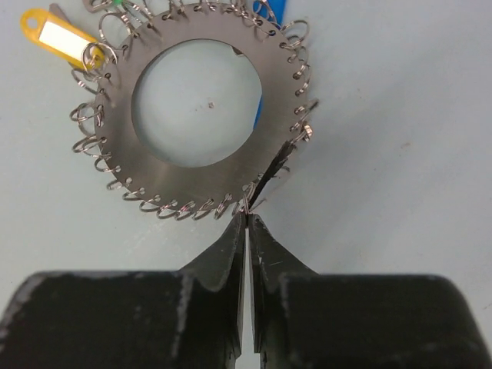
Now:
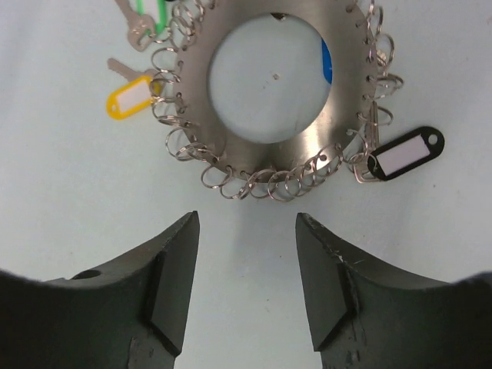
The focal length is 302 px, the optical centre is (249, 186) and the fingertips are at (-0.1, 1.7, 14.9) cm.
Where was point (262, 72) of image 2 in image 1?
[200, 95]
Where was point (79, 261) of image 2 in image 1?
out of view
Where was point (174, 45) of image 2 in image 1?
[130, 22]
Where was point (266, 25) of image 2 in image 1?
[222, 53]
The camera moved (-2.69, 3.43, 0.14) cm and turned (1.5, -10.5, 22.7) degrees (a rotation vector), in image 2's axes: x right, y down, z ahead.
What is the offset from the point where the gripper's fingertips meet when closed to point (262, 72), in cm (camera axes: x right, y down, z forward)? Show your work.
In image 1: (200, 95)
Lens distortion: small
With the camera's turn undone = (200, 95) rotated by (-1.5, 10.5, -22.7) degrees = (226, 120)
Shift in y = 120 - 72 = 48 px
Pixels from centre = 120 - 186 = -66 px
Depth = (focal length · move down - pixels from centre · move ahead) / shift = (302 · 3.43 - (-66) · 0.14) / 48 = (1035.86 - (-9.24)) / 48 = 1045.1 / 48 = 21.8 cm
Right of the camera = (x - centre x) · depth / focal length = (262 - 249) · 21.8 / 302 = 0.9 cm
Down from the camera = (y - centre y) · depth / focal length = (72 - 186) · 21.8 / 302 = -8.2 cm
From the fingertips = (right, down, depth) - fingertips = (0.9, -8.2, 21.8) - (-0.1, 1.7, 14.9) = (1.0, -9.9, 6.9) cm
Between the fingers? no
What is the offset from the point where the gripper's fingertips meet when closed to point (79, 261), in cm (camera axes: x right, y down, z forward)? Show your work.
In image 1: out of view, so can't triangulate
Depth by eye ≈ 25.4 cm
Right of the camera ≈ -14.5 cm
Down from the camera ≈ 6.4 cm
From the fingertips = (right, down, depth) - fingertips = (-14.5, 6.4, 25.4) - (-0.1, 1.7, 14.9) = (-14.4, 4.7, 10.5) cm
Between the fingers? no
